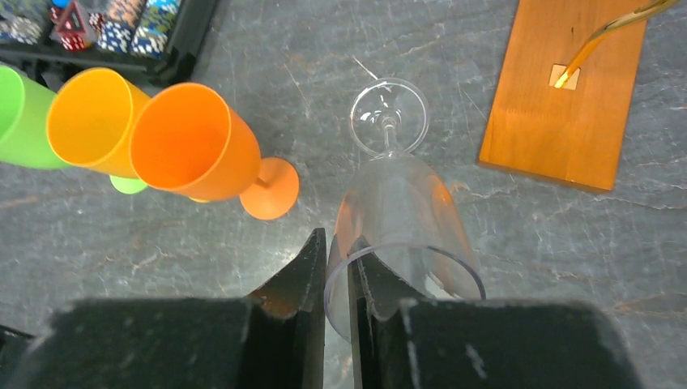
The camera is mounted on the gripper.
[request] Please report the distance between the lens and the black case at (44, 57). Answer in a sentence.
[reply] The distance from the camera to the black case at (44, 57) is 18.3 inches.
[request] How wide is the orange cup at (194, 150), for grasping purposes? Answer in a sentence.
[reply] The width across the orange cup at (194, 150) works out to 3.0 inches.
